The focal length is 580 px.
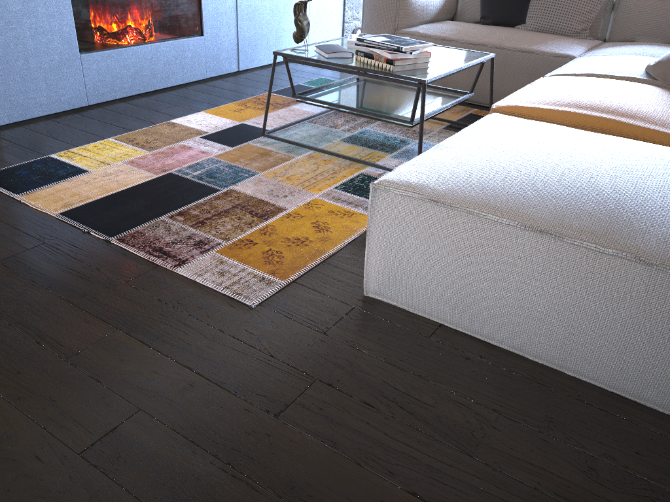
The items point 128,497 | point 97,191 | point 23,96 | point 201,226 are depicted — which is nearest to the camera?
point 128,497

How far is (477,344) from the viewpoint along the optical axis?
1.48 metres

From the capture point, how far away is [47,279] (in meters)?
1.65

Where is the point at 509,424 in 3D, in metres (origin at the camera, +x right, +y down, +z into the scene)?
(0.37, 0.36, 1.25)

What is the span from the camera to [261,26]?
401 centimetres

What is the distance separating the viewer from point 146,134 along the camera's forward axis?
2748 mm

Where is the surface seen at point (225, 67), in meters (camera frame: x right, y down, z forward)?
(-0.73, -1.24, 3.85)

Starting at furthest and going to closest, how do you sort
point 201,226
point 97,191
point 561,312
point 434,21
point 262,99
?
point 434,21, point 262,99, point 97,191, point 201,226, point 561,312

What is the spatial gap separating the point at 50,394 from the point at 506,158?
4.11 feet

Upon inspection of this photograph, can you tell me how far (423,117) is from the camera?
7.54 ft

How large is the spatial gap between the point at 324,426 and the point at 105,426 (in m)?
0.45

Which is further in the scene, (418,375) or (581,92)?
(581,92)

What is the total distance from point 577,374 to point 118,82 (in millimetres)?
2825

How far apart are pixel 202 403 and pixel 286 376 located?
201mm

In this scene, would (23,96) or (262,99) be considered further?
(262,99)

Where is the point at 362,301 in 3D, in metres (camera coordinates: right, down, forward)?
(0.08, 0.13, 1.63)

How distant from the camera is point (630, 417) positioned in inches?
50.4

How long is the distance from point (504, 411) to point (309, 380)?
439 mm

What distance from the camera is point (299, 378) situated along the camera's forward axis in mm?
1338

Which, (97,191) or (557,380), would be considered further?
(97,191)

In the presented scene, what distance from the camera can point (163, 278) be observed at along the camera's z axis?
1683 millimetres

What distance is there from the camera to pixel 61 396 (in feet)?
4.12

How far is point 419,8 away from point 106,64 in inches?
75.8
